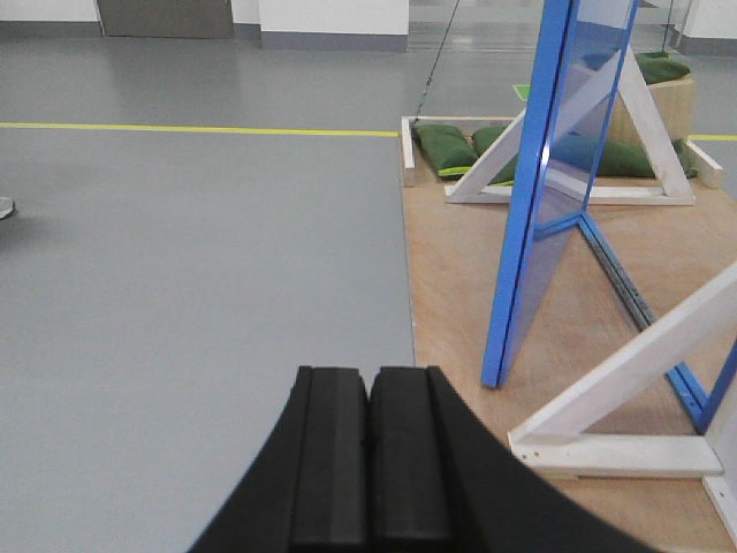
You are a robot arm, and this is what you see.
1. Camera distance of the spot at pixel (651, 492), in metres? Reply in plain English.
The estimated depth of the spot at pixel (651, 492) from the camera is 1.087 m.
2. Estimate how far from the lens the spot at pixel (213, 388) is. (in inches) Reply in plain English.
The range from the camera to the spot at pixel (213, 388) is 52.4 in.
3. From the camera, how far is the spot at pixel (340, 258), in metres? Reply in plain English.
The spot at pixel (340, 258) appears at a camera distance of 1.799 m.
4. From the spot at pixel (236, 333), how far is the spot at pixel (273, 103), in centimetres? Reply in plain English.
The distance of the spot at pixel (236, 333) from the spot at pixel (273, 103) is about 183.3 cm.
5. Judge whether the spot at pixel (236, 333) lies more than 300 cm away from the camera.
No
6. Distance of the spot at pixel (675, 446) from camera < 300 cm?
Yes
